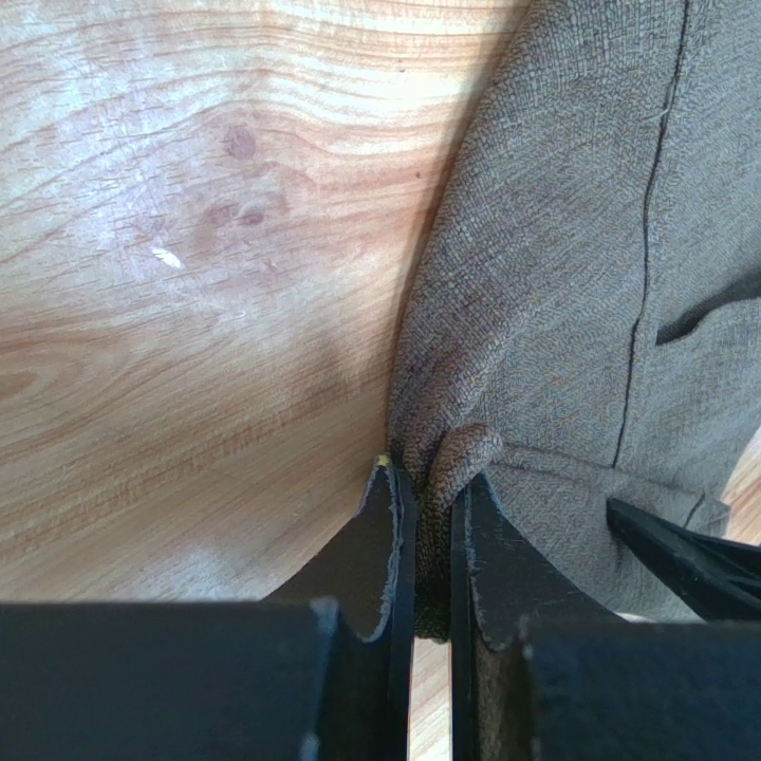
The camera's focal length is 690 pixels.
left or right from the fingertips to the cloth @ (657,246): right
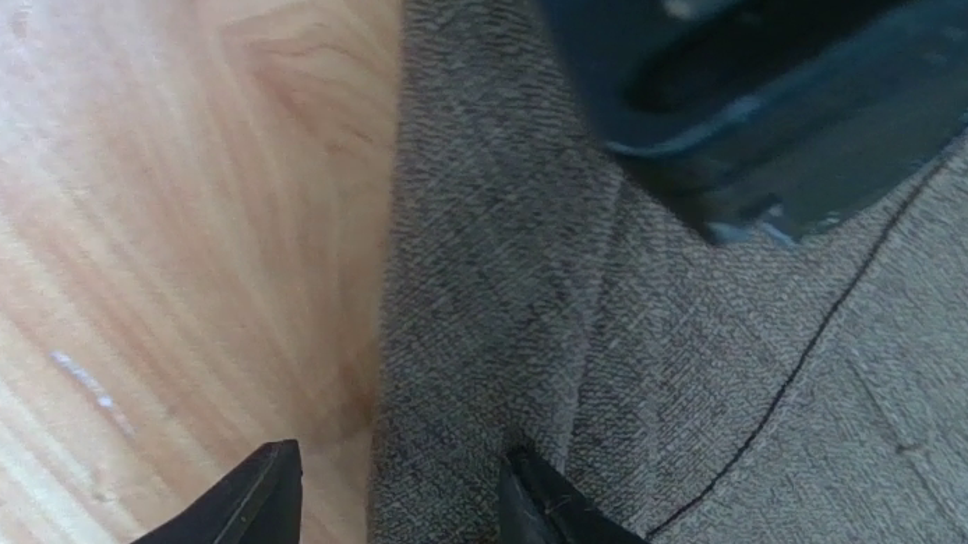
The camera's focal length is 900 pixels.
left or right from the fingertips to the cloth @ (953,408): right
